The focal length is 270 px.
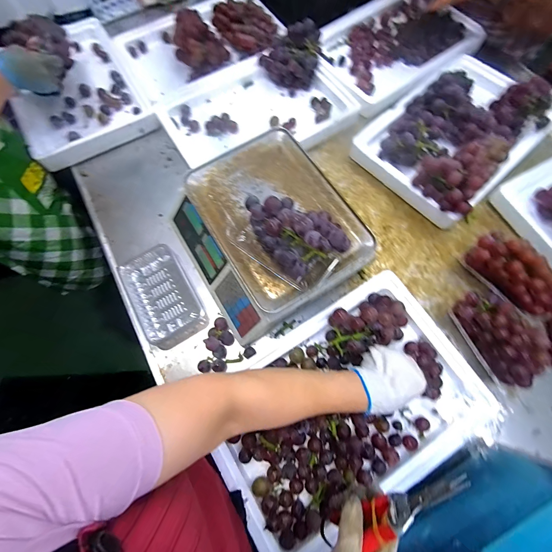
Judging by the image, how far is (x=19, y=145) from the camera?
1.995 feet

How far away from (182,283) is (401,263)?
0.47 meters

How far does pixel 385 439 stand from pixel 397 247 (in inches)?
15.09

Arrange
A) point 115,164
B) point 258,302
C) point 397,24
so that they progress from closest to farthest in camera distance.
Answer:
1. point 258,302
2. point 115,164
3. point 397,24

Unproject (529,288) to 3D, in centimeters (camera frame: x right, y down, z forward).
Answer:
(47.8, 2.4, 51.6)

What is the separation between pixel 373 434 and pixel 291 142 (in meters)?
0.57

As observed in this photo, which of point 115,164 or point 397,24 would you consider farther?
point 397,24

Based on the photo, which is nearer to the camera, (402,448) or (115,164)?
(402,448)

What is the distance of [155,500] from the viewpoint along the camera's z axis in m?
0.23

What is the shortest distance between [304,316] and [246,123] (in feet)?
1.68

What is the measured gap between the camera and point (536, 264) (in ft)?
1.67

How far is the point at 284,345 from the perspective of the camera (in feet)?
1.66

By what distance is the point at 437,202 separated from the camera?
582mm

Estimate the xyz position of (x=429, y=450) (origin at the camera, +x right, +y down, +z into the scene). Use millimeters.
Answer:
(255, 290, 456)

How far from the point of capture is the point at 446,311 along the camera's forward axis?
1.855 ft

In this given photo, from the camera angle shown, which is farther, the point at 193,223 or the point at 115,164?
the point at 115,164

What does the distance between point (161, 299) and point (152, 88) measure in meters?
0.64

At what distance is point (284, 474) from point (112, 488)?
1.154 feet

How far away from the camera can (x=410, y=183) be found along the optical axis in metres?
0.61

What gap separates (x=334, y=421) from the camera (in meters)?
0.47

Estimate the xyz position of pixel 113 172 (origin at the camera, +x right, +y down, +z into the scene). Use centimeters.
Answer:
(-41.9, -26.7, 70.7)

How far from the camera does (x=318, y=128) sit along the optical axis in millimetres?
702

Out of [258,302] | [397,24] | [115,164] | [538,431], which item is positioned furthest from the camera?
[397,24]
